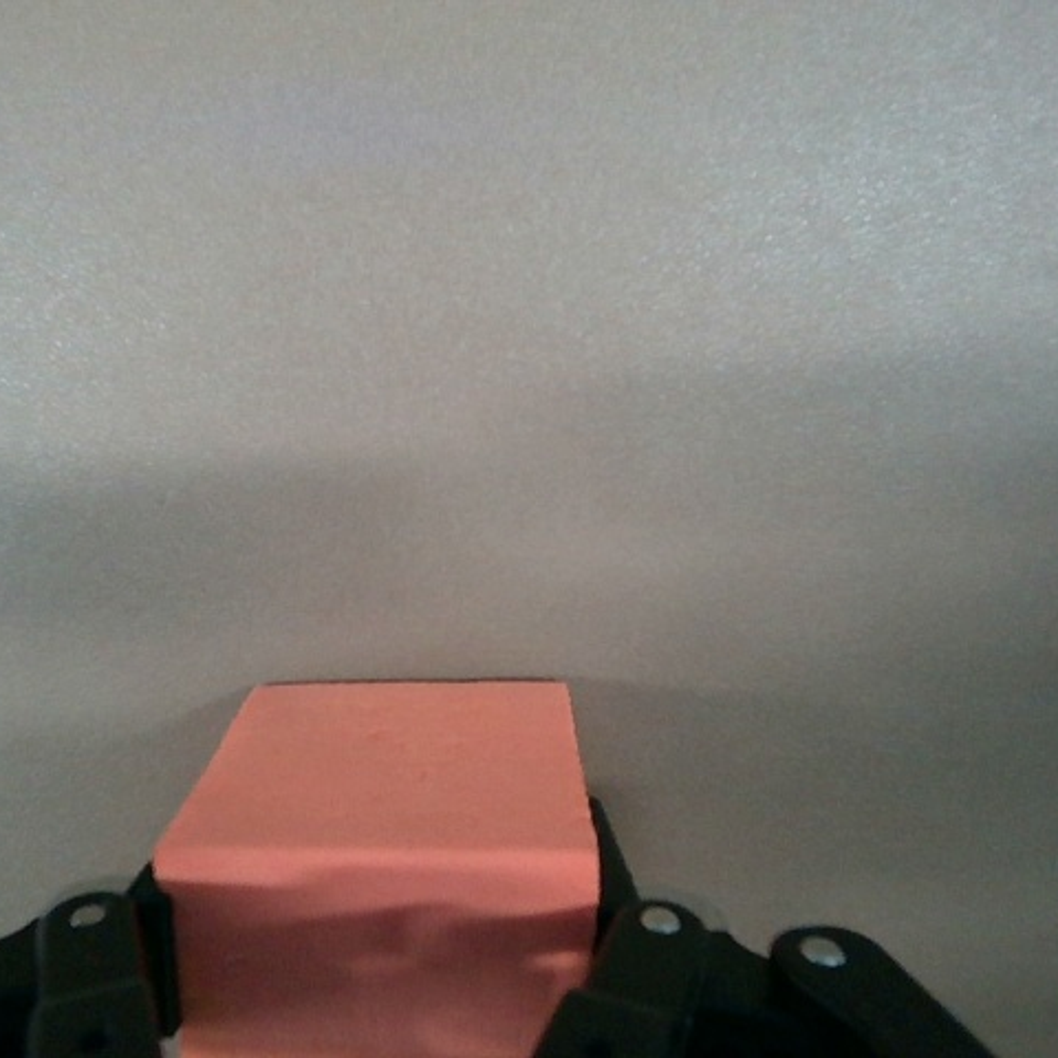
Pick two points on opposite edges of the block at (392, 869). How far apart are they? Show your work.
Real size ≈ 6.0 cm
Endpoints: (155, 869), (598, 869)
Size in pixels = 598 − 155 = 443 px
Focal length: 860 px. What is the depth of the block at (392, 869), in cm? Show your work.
Distance = focal length × real size ÷ size in pixels = 860 × 6.0 ÷ 443 = 11.6 cm
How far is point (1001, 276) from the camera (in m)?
0.153
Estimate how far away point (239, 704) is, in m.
0.173
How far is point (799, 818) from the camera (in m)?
0.174
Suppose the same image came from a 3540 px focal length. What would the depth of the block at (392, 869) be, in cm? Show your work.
Distance = focal length × real size ÷ size in pixels = 3540 × 6.0 ÷ 443 = 47.9 cm
